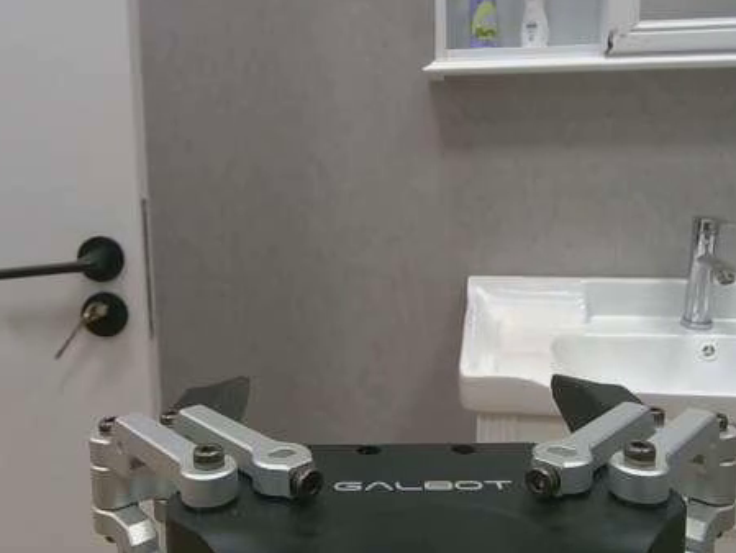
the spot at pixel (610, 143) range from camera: 45 inches.
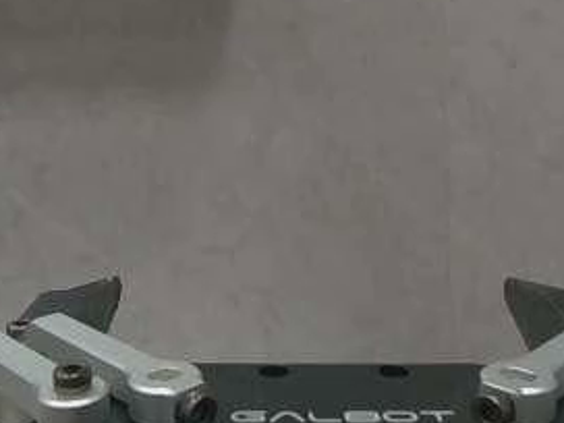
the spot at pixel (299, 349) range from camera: 28 inches.
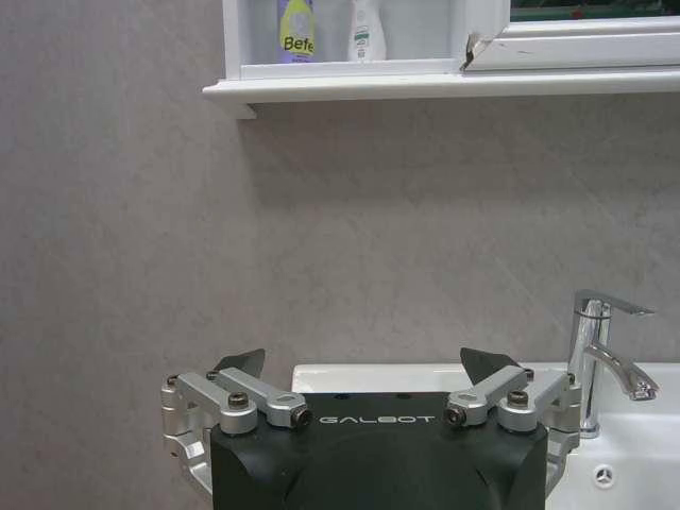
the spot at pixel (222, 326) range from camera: 25 inches.
